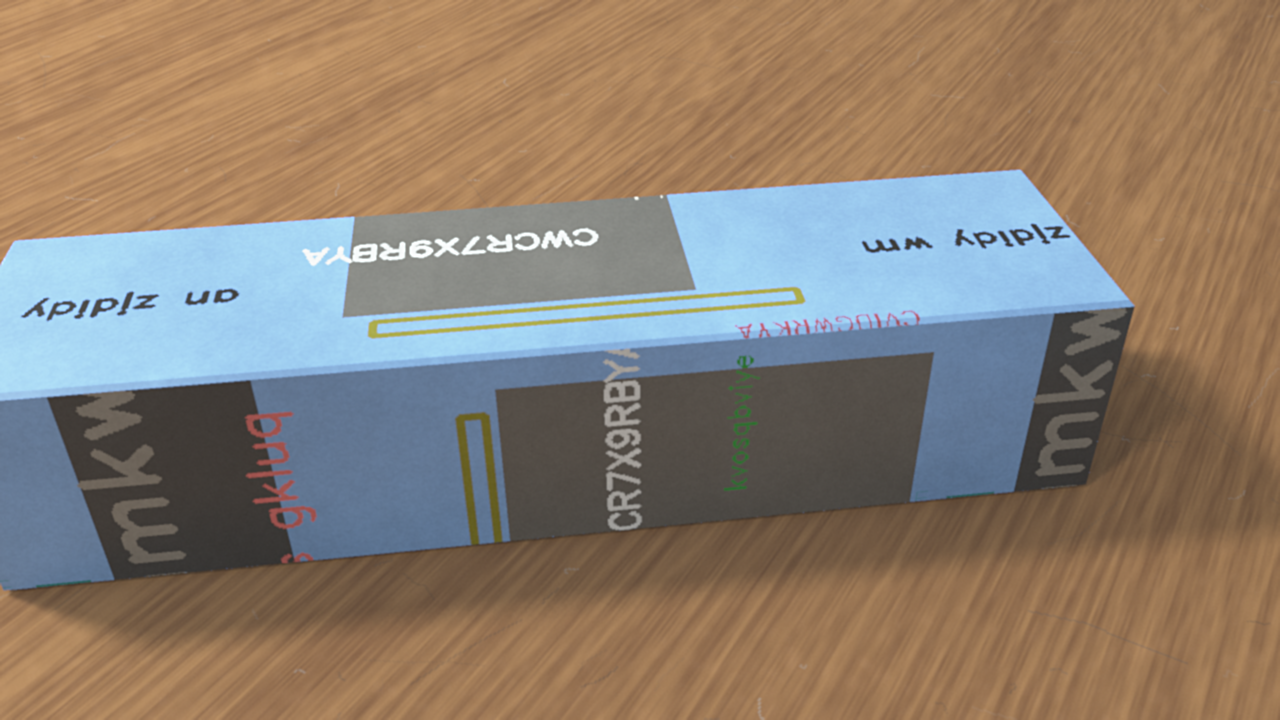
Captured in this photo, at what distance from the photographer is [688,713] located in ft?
0.577

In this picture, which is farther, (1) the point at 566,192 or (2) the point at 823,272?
(1) the point at 566,192

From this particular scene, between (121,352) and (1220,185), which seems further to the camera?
(1220,185)

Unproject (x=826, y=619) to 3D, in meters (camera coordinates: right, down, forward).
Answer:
(0.029, 0.040, 0.190)

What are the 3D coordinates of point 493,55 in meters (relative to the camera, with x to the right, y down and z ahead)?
(-0.045, -0.094, 0.377)

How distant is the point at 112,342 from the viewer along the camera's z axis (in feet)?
0.606

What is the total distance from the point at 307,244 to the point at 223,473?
0.043 meters

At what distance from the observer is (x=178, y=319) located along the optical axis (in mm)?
190

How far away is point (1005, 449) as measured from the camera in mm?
206

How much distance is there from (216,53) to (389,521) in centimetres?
23.8

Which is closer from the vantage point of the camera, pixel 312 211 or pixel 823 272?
pixel 823 272

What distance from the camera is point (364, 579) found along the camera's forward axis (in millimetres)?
198

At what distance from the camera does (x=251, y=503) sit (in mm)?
192

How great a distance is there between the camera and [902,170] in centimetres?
31.2

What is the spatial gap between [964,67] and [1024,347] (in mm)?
196

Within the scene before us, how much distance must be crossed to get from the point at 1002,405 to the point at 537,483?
0.253 ft

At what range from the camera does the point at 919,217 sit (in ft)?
0.700

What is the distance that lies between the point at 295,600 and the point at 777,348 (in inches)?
3.39

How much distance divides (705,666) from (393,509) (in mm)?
56

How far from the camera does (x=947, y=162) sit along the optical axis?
31.6cm

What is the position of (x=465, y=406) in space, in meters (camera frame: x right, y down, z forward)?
(-0.027, 0.007, 0.186)
